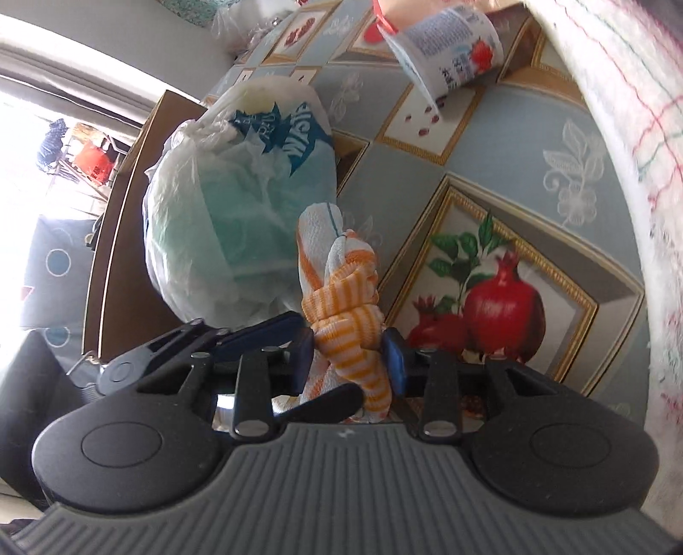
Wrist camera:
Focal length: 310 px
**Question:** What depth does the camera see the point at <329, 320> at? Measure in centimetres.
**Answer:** roughly 12.5 cm

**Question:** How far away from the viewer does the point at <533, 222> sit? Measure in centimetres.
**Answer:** roughly 14.1 cm

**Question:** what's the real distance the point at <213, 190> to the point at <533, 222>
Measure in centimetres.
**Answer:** roughly 19.9 cm

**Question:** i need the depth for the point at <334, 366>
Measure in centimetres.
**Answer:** roughly 12.2 cm

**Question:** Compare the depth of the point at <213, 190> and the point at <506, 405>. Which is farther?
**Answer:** the point at <213, 190>

